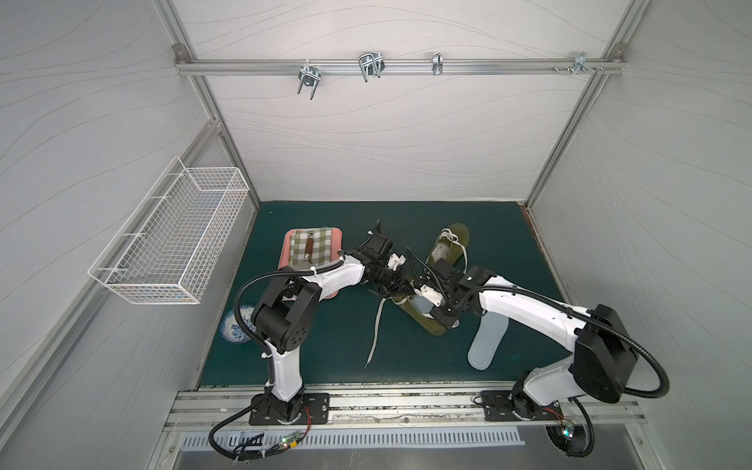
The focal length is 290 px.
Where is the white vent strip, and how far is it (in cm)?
(427, 438), 71.3 cm
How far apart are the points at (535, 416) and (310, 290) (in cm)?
68.1
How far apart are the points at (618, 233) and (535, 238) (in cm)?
32.1
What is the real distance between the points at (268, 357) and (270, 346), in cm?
2.3
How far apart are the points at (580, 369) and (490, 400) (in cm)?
38.5
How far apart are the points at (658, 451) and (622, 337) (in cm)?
59.4
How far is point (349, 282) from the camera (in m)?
0.652
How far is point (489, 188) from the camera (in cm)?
120.6
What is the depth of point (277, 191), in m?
1.213
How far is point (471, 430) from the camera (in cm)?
72.7
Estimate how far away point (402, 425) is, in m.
0.735
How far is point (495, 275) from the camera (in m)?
0.596
